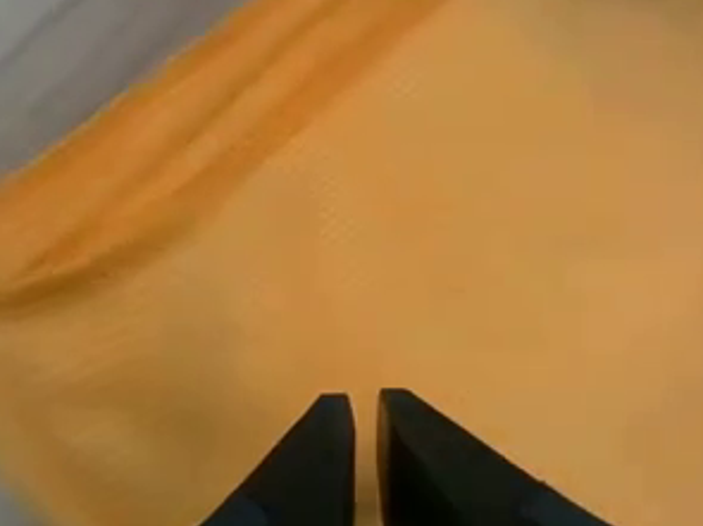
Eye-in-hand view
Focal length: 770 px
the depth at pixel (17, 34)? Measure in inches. Its depth is about 5.9 in.
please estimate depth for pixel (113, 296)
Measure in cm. I'd estimate 12.9 cm.
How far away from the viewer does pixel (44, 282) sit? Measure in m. Its depth is about 0.126 m.
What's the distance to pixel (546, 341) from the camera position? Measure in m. Approximately 0.152 m.
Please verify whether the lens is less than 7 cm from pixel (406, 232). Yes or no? no
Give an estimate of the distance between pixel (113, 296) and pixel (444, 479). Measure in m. It's about 0.074 m.
